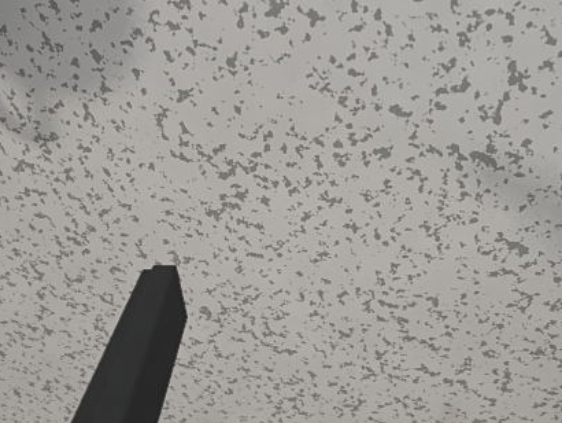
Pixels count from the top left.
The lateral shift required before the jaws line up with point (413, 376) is 2.9 cm to the right.
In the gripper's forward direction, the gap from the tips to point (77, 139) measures 14.3 cm.
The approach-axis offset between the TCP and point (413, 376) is 11.7 cm.
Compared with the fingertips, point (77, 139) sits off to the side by 13.2 cm to the left.
